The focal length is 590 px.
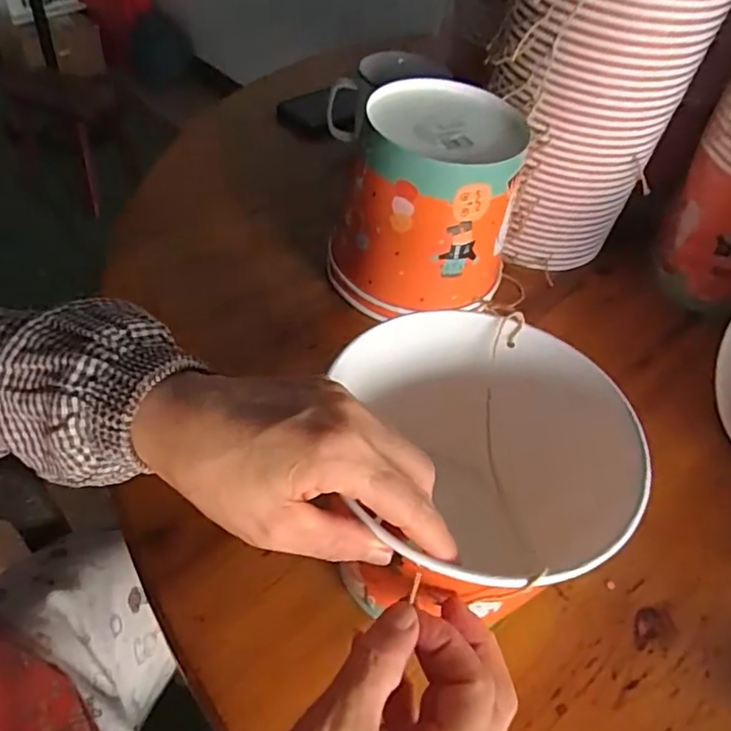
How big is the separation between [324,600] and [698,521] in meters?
0.271

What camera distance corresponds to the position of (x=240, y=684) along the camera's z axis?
0.316 m

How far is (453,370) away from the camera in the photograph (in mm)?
364

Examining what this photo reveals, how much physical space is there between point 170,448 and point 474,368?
20.1cm

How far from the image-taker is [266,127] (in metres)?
0.750

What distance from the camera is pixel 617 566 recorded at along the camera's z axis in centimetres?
39.5

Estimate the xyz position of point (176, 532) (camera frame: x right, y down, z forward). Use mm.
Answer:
(-121, 107, 365)

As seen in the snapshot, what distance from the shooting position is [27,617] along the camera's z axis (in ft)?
1.578

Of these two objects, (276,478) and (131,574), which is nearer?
(276,478)

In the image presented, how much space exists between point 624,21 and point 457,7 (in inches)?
9.74

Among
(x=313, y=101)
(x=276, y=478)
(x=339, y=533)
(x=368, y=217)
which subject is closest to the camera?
(x=276, y=478)

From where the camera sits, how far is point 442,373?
36.6 cm

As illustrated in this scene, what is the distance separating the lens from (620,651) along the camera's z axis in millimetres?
357

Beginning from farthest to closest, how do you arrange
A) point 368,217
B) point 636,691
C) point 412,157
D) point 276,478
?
point 368,217 > point 412,157 > point 636,691 > point 276,478

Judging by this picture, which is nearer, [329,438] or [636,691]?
[329,438]

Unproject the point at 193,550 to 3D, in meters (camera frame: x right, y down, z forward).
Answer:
(-0.109, 0.117, 0.361)

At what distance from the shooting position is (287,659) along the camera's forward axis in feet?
1.083

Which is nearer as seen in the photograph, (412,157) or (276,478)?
(276,478)

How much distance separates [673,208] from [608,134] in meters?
0.107

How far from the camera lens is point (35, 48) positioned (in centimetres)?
227.9

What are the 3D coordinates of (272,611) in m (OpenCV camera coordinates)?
(-0.057, 0.150, 0.347)

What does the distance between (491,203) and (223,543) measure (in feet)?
1.034
